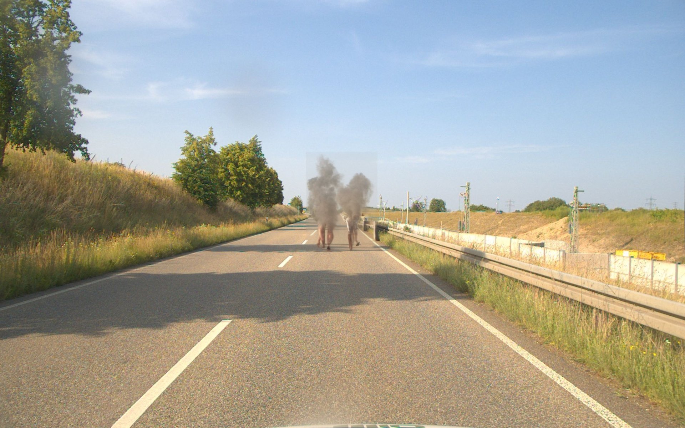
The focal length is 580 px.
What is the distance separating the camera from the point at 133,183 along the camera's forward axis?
1324 inches

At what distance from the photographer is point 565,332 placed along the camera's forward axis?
6.67m

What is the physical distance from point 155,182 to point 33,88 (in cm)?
2365

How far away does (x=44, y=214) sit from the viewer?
1943cm

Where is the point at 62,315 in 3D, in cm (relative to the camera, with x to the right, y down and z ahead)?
(-417, 146, 839)

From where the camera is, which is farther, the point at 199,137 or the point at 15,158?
the point at 199,137

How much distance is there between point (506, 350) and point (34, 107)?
18093mm

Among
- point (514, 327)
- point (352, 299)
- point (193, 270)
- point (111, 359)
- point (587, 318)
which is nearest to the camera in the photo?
point (111, 359)

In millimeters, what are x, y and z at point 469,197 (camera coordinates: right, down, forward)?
(15004, -1522, 71218)

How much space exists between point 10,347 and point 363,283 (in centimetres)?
744

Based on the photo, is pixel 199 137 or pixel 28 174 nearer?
pixel 28 174

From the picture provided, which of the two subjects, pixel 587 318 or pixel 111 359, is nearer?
pixel 111 359

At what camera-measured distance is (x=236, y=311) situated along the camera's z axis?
29.1 feet

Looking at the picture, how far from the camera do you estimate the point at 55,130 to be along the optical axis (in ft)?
67.0

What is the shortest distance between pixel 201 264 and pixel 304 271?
3.57 meters

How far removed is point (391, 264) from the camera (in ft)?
58.1

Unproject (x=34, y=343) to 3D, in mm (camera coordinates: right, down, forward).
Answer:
(-3601, 1455, 6613)

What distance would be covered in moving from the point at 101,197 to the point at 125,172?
1101cm

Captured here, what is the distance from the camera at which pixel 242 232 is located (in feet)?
119

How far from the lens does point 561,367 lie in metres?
5.79

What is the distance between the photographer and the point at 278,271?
49.0 feet

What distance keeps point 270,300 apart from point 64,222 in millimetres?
13743

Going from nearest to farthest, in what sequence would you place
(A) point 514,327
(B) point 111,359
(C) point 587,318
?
(B) point 111,359, (C) point 587,318, (A) point 514,327
